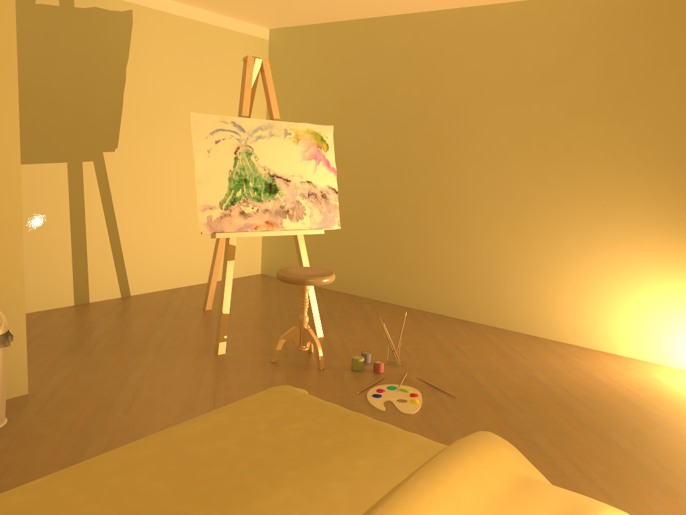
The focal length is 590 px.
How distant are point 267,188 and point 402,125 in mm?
1633

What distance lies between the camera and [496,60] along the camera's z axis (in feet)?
14.4

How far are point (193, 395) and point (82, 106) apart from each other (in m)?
2.54

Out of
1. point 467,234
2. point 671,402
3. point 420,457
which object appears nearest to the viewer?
point 420,457

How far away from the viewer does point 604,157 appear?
13.2ft

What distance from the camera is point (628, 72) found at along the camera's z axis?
3.88m

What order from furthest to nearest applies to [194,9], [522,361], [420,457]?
[194,9] → [522,361] → [420,457]

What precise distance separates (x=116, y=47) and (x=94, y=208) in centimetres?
123

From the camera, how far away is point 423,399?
3129 mm

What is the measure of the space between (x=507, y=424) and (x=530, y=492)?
143 centimetres

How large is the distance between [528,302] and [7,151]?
11.4ft

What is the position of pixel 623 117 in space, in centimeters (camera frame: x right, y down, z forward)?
(185, -92, 392)

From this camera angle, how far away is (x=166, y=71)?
4.88 metres

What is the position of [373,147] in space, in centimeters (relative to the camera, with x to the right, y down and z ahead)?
(26, -95, 513)

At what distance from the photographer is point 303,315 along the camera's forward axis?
354cm

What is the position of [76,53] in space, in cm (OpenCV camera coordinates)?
(-191, -146, 427)

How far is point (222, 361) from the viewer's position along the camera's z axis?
3511mm

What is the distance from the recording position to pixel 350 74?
520cm

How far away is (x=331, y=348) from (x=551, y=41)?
8.57 ft

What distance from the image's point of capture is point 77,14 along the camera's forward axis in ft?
13.9

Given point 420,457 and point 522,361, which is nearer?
point 420,457

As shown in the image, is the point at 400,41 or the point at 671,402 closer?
the point at 671,402
